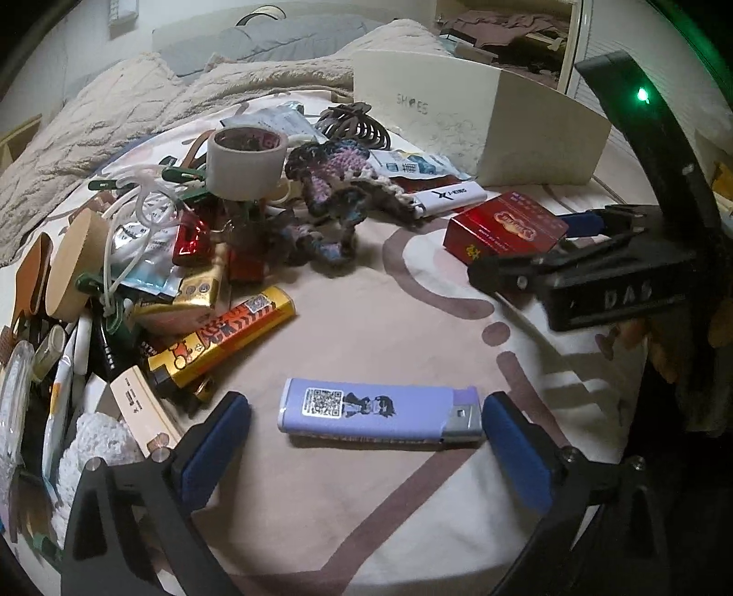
(1) How far does the camera sit from pixel x=519, y=437? Tell me briefly.
Solution: The camera is 7.2 centimetres from pixel x=519, y=437.
(2) How far does the camera sit from pixel x=130, y=381? Tell me briefly.
Solution: The camera is 9.0 centimetres from pixel x=130, y=381.
(3) How far does the camera sit from pixel x=344, y=554? Tell me briefly.
Solution: The camera is 7.5 centimetres from pixel x=344, y=554.
(4) How far does the camera sit from pixel x=402, y=478? Tell me briefly.
Solution: The camera is 9.2 centimetres from pixel x=402, y=478.
(5) How far does the camera sit from pixel x=447, y=316? Tell me briefly.
Solution: The camera is 13.7 centimetres from pixel x=447, y=316.
(6) How far does the camera sit from pixel x=587, y=241? Tell me briefly.
Solution: The camera is 18.8 centimetres from pixel x=587, y=241.
